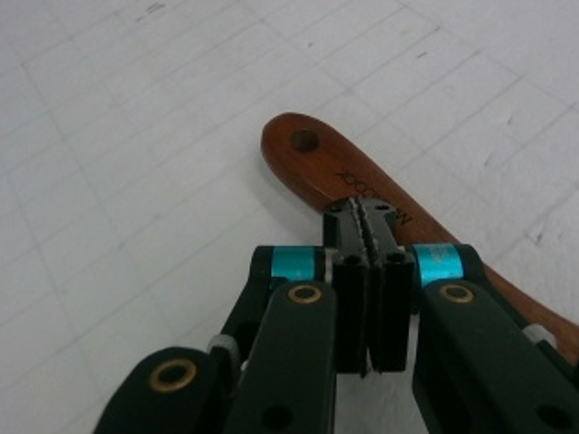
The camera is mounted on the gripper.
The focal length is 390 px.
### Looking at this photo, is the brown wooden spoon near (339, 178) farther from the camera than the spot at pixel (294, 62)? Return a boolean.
False

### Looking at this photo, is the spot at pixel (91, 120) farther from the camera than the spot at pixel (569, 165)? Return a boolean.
True

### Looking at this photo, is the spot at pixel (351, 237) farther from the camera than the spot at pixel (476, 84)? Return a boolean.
False

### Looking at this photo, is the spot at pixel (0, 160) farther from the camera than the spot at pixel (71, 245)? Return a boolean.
True

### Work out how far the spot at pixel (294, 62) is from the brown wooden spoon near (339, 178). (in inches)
3 inches.

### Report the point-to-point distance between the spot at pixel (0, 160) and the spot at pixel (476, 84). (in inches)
7 inches.

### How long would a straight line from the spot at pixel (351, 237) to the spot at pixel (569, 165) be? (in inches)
3 inches.

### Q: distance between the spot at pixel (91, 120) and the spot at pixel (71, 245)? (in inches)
2 inches.

